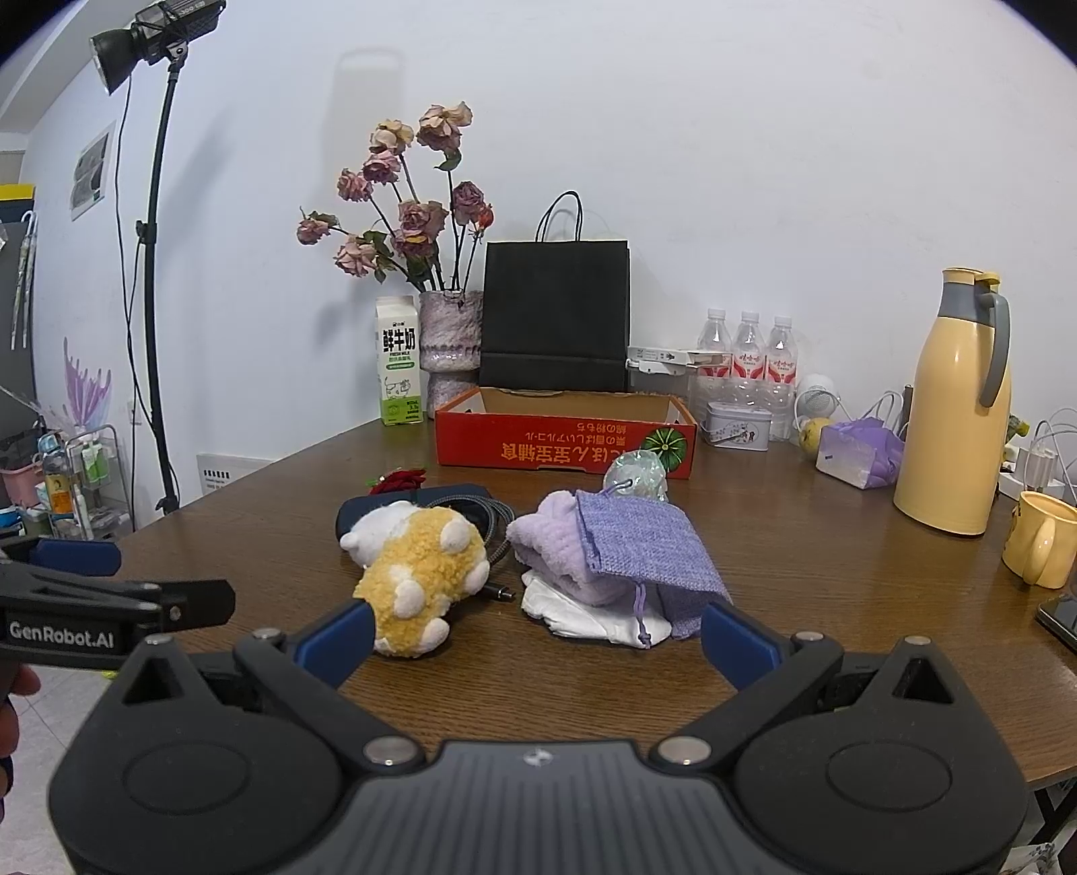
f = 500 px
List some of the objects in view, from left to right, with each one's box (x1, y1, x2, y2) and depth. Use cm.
1. yellow plush toy: [341, 501, 489, 658], 28.9 cm
2. milk carton: [376, 295, 423, 425], 83.3 cm
3. red cardboard box: [435, 388, 697, 479], 62.0 cm
4. black paper bag: [479, 209, 629, 392], 81.1 cm
5. purple fluffy cloth: [506, 491, 633, 606], 32.6 cm
6. white cloth: [521, 569, 672, 649], 30.2 cm
7. purple fluffy cloth: [576, 491, 729, 643], 30.5 cm
8. clear plastic bottle: [691, 308, 732, 425], 83.5 cm
9. clear plastic bottle: [732, 311, 766, 406], 80.4 cm
10. clear plastic bottle: [765, 316, 798, 440], 79.4 cm
11. purple drawstring pouch: [817, 417, 904, 489], 58.5 cm

